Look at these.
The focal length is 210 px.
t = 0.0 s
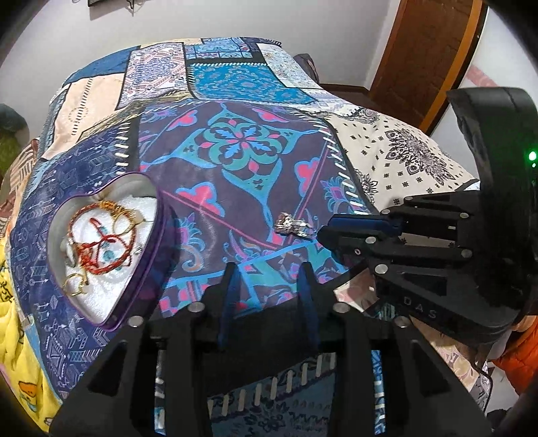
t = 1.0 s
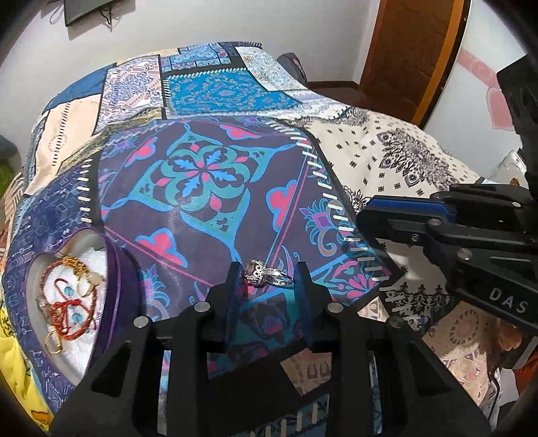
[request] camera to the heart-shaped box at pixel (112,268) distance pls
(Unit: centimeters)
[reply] 8.5
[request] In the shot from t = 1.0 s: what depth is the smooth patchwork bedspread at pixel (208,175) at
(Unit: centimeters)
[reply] 14.4
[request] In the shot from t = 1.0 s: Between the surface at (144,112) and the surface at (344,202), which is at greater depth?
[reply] surface at (144,112)
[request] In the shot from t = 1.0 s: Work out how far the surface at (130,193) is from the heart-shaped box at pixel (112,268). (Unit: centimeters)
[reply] 6.7
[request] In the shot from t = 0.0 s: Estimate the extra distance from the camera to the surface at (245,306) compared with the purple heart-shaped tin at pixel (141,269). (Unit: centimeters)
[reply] 2.8
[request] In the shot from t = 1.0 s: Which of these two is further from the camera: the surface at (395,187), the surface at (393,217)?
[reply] surface at (395,187)
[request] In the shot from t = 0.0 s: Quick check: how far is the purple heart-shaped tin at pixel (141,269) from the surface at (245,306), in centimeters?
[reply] 6.5
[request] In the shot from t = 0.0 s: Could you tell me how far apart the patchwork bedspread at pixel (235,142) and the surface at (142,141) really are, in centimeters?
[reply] 8.8
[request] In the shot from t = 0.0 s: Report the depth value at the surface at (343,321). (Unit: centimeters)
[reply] 6.8
